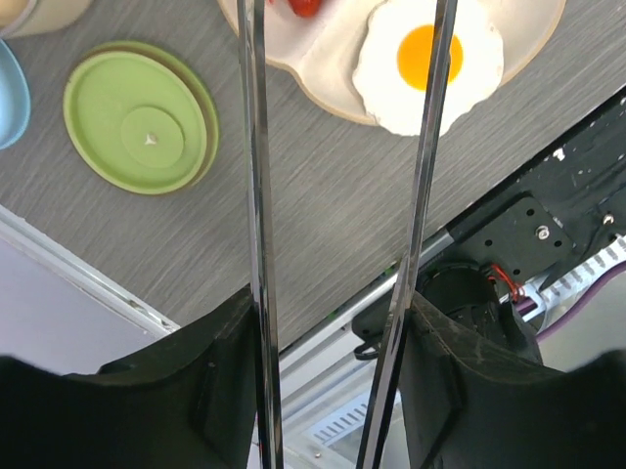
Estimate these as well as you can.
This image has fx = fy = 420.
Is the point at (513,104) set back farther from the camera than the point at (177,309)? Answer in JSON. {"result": false}
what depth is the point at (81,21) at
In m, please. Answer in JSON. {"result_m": 0.297}
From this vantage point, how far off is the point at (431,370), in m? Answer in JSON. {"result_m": 0.082}
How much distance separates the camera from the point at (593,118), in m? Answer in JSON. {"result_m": 0.295}
